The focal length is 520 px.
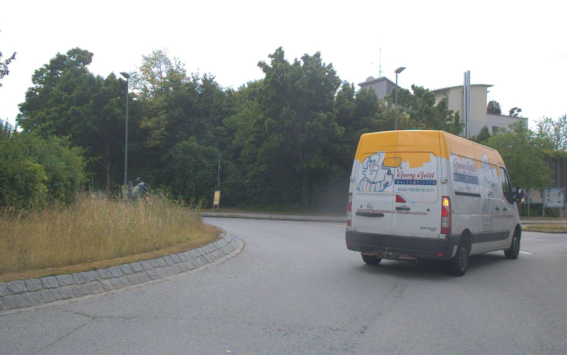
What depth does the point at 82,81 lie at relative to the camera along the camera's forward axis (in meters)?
36.4

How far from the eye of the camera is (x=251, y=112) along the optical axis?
36.8 m

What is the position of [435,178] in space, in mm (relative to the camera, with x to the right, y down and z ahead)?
(2519, 11, 8592)

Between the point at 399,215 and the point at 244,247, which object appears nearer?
the point at 399,215

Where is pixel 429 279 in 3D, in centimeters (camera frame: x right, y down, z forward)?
(248, 164, 879)

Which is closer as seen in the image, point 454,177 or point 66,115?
point 454,177

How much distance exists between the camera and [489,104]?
55.0 meters

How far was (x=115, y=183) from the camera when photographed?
1519 inches

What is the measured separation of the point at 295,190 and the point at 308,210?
1510mm

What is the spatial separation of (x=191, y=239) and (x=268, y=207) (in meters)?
21.4

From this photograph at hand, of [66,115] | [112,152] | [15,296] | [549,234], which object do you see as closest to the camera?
[15,296]

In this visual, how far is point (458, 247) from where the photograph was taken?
919 centimetres

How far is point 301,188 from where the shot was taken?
32.1 metres

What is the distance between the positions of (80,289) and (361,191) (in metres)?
4.97

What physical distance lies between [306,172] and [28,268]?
24.5m

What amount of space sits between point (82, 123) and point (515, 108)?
4580 cm

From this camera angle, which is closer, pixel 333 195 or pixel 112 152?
pixel 333 195

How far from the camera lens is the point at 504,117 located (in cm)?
5530

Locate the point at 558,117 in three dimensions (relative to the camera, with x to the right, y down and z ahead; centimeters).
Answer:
(3189, -657, 5990)

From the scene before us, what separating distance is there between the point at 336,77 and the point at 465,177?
831 inches

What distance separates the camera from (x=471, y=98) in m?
53.0

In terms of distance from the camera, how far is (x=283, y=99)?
29273 mm

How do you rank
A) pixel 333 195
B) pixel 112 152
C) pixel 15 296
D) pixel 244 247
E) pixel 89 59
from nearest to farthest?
pixel 15 296 → pixel 244 247 → pixel 333 195 → pixel 112 152 → pixel 89 59
